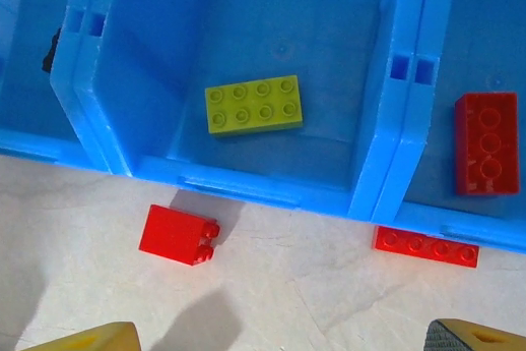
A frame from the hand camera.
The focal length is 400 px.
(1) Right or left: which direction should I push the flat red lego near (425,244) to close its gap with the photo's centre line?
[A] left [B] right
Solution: A
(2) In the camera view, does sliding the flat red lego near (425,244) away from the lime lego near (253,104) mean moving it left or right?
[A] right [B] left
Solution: A
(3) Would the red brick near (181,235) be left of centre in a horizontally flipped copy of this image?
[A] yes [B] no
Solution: B
